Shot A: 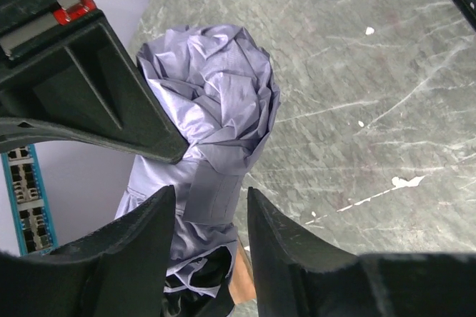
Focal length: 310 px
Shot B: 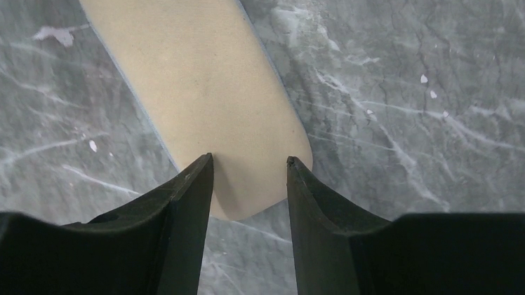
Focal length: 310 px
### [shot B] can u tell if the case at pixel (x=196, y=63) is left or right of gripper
Relative to the gripper, the case at pixel (x=196, y=63) is on the left.

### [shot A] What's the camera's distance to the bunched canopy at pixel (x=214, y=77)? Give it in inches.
The bunched canopy at pixel (x=214, y=77) appears at a camera distance of 5.9 inches.

